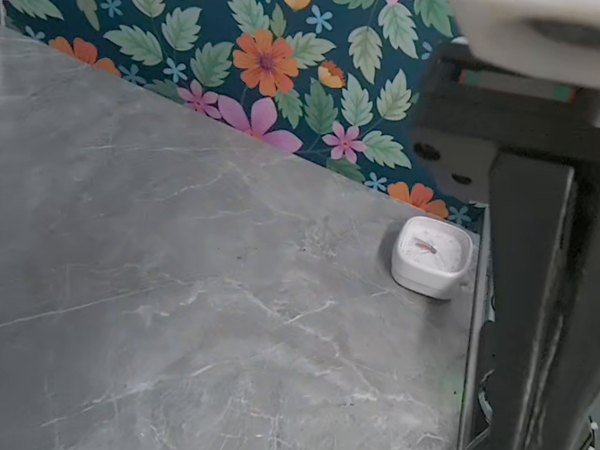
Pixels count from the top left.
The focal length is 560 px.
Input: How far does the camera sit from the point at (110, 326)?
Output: 54.9 centimeters
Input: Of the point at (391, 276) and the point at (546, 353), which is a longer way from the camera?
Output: the point at (391, 276)
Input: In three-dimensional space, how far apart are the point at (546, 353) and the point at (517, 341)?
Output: 0.7 centimeters
